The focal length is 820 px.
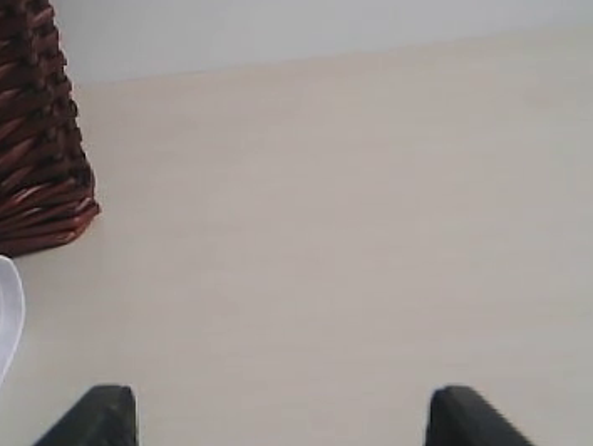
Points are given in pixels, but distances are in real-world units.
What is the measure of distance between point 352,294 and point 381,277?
0.020 meters

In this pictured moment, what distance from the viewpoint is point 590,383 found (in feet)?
1.181

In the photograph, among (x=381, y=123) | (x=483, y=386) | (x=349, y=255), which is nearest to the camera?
(x=483, y=386)

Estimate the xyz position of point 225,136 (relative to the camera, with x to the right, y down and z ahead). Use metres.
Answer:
(-0.050, -0.060, 0.576)

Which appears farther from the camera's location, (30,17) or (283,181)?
(283,181)

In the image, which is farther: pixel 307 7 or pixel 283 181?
pixel 307 7

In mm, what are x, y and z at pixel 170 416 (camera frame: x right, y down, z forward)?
(-56, 85, 365)

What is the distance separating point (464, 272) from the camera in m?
0.429

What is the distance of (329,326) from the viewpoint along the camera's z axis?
40.4cm

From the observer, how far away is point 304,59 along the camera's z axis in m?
0.672

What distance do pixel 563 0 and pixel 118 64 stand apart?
35.6cm

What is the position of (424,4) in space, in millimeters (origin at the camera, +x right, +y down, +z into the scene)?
(100, -171, 650)

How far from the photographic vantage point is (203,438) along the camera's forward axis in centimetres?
35.3

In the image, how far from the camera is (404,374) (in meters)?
0.373

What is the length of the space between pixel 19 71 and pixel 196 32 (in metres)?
0.239

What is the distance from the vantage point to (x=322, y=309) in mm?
415

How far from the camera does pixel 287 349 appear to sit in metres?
0.393

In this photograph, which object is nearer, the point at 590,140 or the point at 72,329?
the point at 72,329

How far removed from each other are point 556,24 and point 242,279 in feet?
1.238

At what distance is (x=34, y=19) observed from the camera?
0.427 m

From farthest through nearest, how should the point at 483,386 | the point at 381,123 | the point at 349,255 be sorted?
the point at 381,123 → the point at 349,255 → the point at 483,386

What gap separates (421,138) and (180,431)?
0.274 meters

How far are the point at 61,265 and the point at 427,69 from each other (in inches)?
12.62
